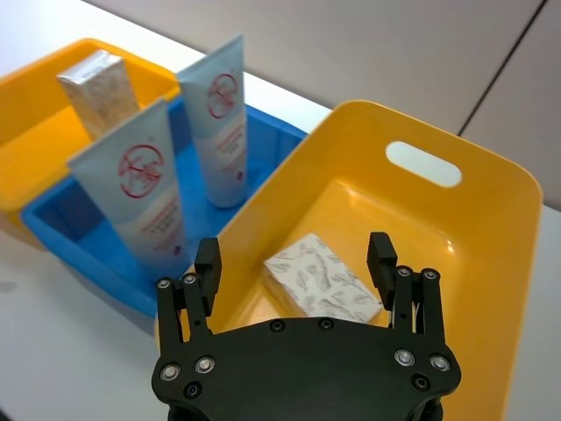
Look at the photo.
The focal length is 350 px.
[request] depth from camera for the yellow bin at <491, 203>
Use cm. Just the number.
[reply] 30.3
[request] Is distance camera to the surface at <143, 351> smaller than 60 centimeters? Write 1 for yes and 0 for no.
[reply] 1
[request] With the tubes at <144, 189> as zero, what's the depth of the surface at <424, 68>, in cm? Just the number.
[reply] 14.6
[request] The whitish leaf-print pack at <323, 281> from the surface at <51, 383>, distance, in cm? Just the number.
[reply] 24.4
[request] Depth estimate for the whitish leaf-print pack at <323, 281>, please. Use cm. Just the number.
[reply] 31.3
[request] which of the surface at <372, 342> and the surface at <236, 303> does the camera see from farther away
[reply] surface at <236, 303>
[request] Could you tell me how far apart the yellow bin at <491, 203> and the tubes at <144, 189> really are, in cm? Just the number.
[reply] 28.9
[request] What depth would a depth sensor at the camera report for the surface at <131, 338>, in cm? Just the number.
[reply] 30.9
